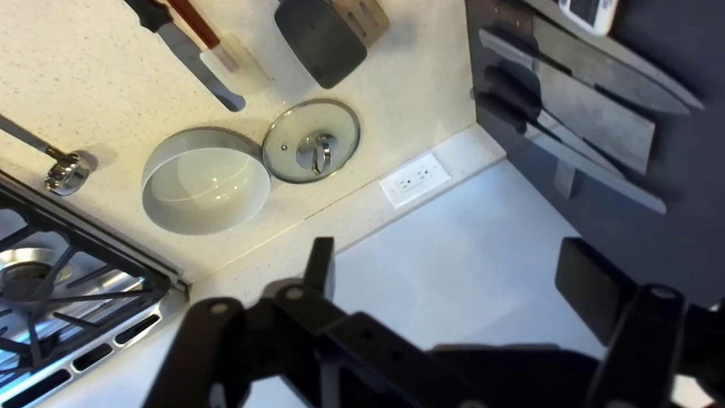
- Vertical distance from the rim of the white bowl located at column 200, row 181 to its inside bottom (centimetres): 4.3
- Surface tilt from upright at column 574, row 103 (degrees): 2
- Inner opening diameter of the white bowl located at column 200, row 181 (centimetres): 16.5
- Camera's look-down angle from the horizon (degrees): 35
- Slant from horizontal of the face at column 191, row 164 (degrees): 2
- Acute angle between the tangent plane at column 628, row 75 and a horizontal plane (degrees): 88
